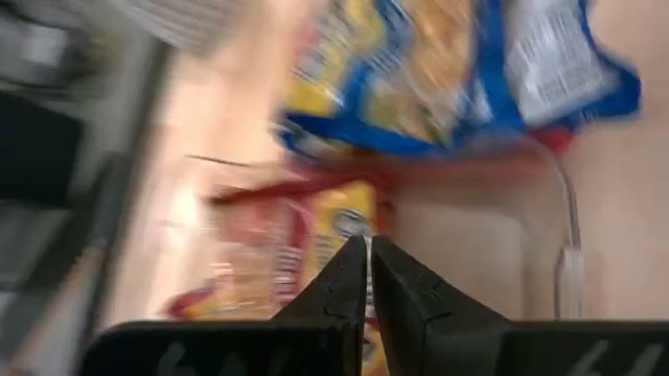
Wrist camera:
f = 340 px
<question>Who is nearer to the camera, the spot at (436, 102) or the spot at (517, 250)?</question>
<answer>spot at (436, 102)</answer>
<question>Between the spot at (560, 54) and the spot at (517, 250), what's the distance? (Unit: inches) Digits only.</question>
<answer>5.1</answer>
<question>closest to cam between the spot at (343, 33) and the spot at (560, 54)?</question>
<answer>spot at (560, 54)</answer>
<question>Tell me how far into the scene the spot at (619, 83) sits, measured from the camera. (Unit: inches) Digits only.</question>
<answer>6.0</answer>
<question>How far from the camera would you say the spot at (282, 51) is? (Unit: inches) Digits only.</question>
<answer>16.2</answer>
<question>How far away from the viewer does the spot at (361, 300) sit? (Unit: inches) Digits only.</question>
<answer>2.6</answer>
